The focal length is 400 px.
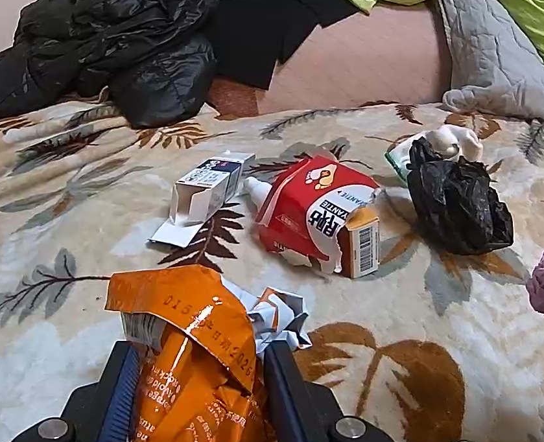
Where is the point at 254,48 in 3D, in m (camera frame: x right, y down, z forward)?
(-0.021, -0.294, 0.636)

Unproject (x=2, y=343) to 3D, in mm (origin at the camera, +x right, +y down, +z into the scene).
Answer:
(-173, 79, 207)

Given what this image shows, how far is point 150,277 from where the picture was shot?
0.11m

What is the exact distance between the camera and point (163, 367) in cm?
9.1

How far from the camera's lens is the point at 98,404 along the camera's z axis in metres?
0.08

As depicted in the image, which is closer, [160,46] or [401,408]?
[401,408]

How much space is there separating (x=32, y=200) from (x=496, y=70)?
728 mm

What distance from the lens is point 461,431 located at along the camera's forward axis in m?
0.17

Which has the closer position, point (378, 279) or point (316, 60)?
point (378, 279)

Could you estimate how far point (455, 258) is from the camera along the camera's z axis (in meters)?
0.29

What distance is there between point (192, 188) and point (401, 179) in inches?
8.32

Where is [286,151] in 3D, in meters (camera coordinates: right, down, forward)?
(0.018, -0.084, 0.482)

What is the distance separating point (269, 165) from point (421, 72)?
45.5 centimetres

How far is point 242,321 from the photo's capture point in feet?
0.34

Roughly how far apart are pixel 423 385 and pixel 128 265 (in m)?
0.22

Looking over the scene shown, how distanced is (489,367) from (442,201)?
5.20 inches

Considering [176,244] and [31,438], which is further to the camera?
[176,244]

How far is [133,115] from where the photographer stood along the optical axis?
0.56 meters

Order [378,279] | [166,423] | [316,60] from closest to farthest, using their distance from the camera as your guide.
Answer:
[166,423]
[378,279]
[316,60]

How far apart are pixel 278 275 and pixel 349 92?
507 millimetres

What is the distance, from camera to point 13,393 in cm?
17.7

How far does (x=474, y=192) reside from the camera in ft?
0.90

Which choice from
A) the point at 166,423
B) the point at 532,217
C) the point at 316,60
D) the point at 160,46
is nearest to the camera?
the point at 166,423
